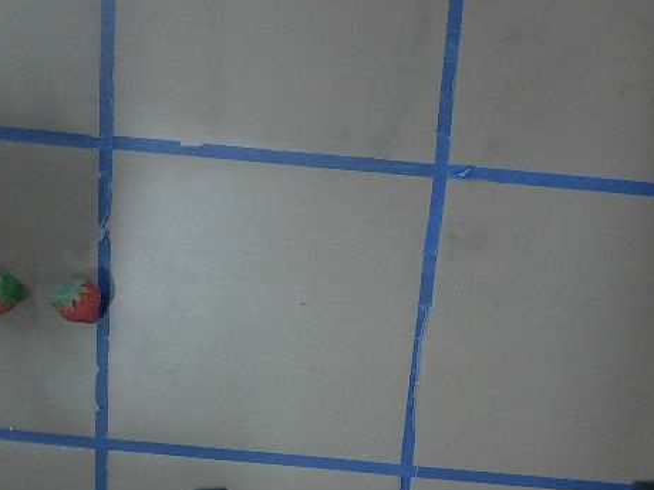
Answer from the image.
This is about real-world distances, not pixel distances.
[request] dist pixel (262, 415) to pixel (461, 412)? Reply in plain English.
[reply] I'd say 156 mm.
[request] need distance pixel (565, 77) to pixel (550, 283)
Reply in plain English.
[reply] It comes to 150 mm.
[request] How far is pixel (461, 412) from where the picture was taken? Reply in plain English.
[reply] Pixel (461, 412) sits about 508 mm away.
